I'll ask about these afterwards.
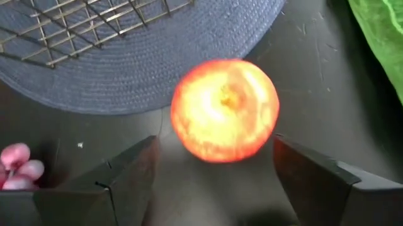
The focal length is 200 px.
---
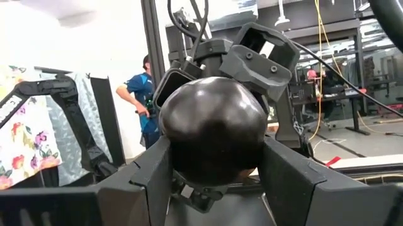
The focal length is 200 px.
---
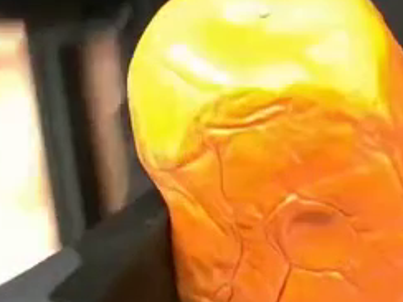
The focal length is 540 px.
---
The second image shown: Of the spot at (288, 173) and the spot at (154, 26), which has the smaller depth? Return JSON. {"value": "spot at (288, 173)"}
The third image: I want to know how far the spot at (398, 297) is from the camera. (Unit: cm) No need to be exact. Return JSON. {"value_cm": 8}
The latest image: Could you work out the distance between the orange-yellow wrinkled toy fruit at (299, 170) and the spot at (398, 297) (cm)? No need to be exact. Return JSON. {"value_cm": 3}
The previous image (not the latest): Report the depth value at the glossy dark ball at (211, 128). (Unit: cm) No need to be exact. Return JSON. {"value_cm": 9}
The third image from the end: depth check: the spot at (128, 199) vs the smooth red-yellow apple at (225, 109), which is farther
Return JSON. {"value": "smooth red-yellow apple at (225, 109)"}
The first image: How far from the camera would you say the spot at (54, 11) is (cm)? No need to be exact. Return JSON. {"value_cm": 21}
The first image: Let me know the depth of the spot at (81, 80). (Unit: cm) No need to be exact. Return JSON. {"value_cm": 20}
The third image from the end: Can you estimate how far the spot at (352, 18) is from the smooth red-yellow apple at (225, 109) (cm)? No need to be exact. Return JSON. {"value_cm": 17}
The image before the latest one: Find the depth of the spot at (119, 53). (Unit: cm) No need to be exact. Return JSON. {"value_cm": 336}
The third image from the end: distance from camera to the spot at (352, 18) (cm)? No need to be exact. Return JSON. {"value_cm": 19}
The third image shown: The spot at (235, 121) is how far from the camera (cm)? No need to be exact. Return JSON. {"value_cm": 8}
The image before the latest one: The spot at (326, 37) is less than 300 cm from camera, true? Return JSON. {"value": false}
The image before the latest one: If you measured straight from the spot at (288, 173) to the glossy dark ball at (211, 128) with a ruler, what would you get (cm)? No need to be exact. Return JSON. {"value_cm": 3}
